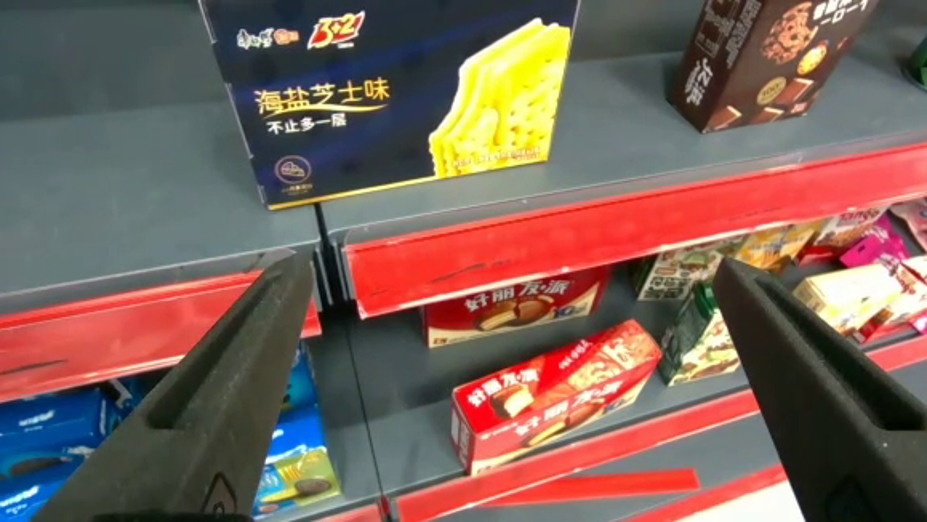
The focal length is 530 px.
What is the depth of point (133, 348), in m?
0.257
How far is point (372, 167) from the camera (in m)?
0.288
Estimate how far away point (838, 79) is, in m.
0.404
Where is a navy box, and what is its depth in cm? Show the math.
Location: (394, 96)
Edge pixels: (231, 104), (557, 104)
Size in the image = 557 - 231 = 326 px
Actual size ~ 16.5 cm
Depth = focal length * actual size / size in the image = 530 * 16.5 / 326 = 26.8 cm
